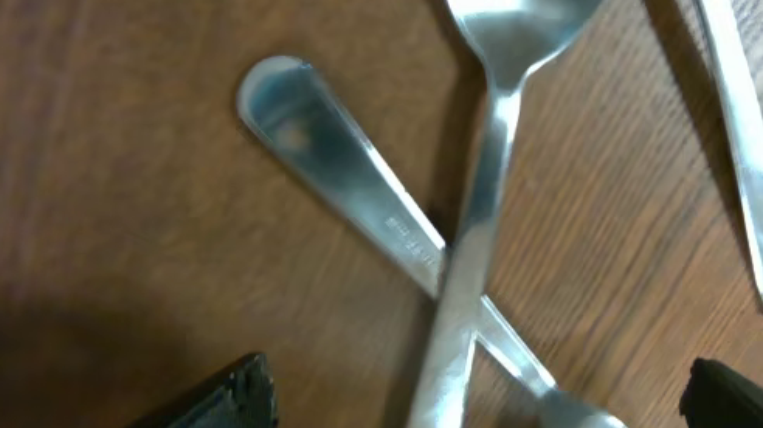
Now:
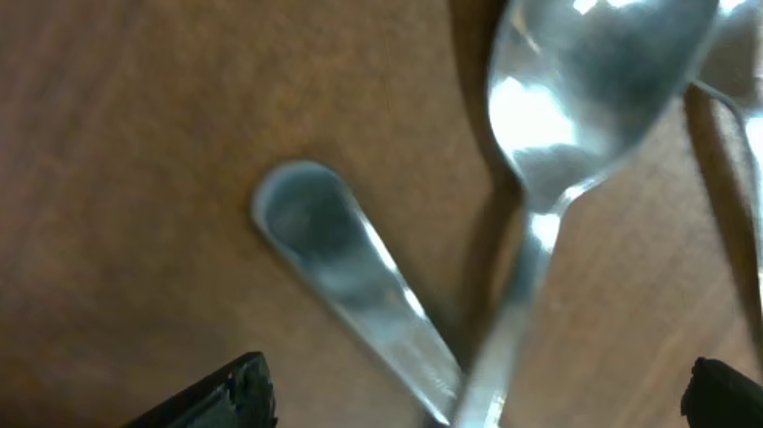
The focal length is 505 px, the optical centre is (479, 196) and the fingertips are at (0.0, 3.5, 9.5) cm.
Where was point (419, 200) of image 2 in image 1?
[390, 88]
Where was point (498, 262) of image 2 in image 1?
[471, 145]
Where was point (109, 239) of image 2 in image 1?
[113, 142]
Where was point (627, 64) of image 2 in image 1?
out of view
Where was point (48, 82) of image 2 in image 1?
out of view
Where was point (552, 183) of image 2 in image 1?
[514, 64]
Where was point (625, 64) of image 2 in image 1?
out of view
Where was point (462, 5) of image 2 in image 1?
out of view
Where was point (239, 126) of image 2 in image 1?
[214, 26]
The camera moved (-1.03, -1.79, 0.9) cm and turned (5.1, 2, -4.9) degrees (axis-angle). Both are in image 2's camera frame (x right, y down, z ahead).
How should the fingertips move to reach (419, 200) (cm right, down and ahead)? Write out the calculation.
In image 1: (390, 88)
Lens distortion: small
Corrected for the turn = (390, 88) rotated by (-5.1, -2, 4.9) degrees = (381, 126)
Disparity in y = 126 - 200 = -74 px
Pixels from centre = 126 - 196 = -70 px
Depth = (focal length · move down - pixels from centre · move ahead) / disparity = (505 · (-1.79) - (-70) · 0.9) / (-74) = (-903.95 - (-63)) / (-74) = -840.95 / (-74) = 11.4 cm
Right of the camera = (x - centre x) · depth / focal length = (419 - 479) · 11.4 / 505 = -1.4 cm
Down from the camera = (y - centre y) · depth / focal length = (200 - 196) · 11.4 / 505 = 0.1 cm
Offset = (right, down, depth) - fingertips = (-1.4, 0.1, 11.4) - (0.0, 3.5, 9.5) = (-1.4, -3.4, 1.9) cm
Between the fingers? no
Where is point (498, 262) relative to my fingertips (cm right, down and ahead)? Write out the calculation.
In image 1: (471, 145)
Lens distortion: small
Corrected for the turn = (471, 145) rotated by (-5.1, -2, 4.9) degrees = (456, 189)
Disparity in y = 189 - 262 = -73 px
Pixels from centre = 189 - 196 = -7 px
Depth = (focal length · move down - pixels from centre · move ahead) / disparity = (505 · (-1.79) - (-7) · 0.9) / (-73) = (-903.95 - (-6.3)) / (-73) = -897.65 / (-73) = 12.3 cm
Right of the camera = (x - centre x) · depth / focal length = (498 - 479) · 12.3 / 505 = 0.5 cm
Down from the camera = (y - centre y) · depth / focal length = (262 - 196) · 12.3 / 505 = 1.6 cm
Offset = (right, down, depth) - fingertips = (0.5, 1.6, 12.3) - (0.0, 3.5, 9.5) = (0.5, -1.9, 2.8) cm
Between the fingers? no
